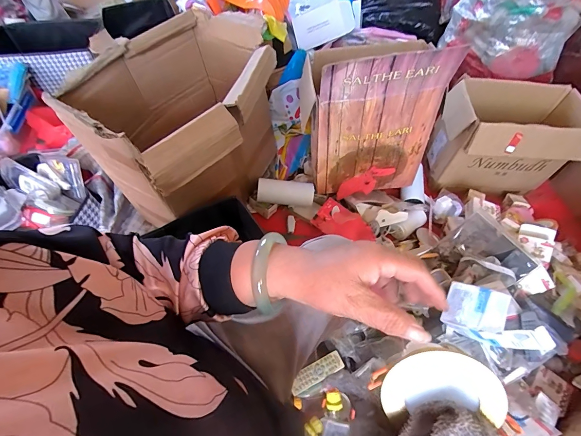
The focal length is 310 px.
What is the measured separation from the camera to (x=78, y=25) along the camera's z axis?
1606 millimetres

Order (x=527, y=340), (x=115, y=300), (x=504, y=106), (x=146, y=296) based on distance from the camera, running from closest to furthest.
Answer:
(x=115, y=300)
(x=146, y=296)
(x=527, y=340)
(x=504, y=106)

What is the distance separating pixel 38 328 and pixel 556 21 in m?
1.498

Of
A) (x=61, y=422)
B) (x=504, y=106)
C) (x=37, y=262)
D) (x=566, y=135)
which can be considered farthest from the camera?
(x=504, y=106)

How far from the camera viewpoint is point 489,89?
1.046 meters

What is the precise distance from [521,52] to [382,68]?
804 mm

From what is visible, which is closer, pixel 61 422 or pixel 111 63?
pixel 61 422

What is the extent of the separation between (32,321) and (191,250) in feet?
0.432

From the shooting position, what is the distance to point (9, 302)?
0.609 ft

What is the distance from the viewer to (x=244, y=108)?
2.320ft

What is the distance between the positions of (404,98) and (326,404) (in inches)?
28.36

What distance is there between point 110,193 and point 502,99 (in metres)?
1.338

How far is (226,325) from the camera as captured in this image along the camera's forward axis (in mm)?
414

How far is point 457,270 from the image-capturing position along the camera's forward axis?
835 mm

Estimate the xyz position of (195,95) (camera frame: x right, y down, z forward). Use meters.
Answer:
(-0.302, -0.392, 0.986)

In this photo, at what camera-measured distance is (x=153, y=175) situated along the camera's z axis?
0.618 meters

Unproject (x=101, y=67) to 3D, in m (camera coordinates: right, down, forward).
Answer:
(-0.438, -0.348, 0.715)

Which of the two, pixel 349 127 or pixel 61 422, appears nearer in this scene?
pixel 61 422

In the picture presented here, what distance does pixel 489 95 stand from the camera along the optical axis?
1056mm

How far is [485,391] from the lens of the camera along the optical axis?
248mm

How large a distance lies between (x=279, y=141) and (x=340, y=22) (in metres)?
0.510

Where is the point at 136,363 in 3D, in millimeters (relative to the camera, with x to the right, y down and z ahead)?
(-110, 104, 221)

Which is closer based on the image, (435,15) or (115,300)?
(115,300)
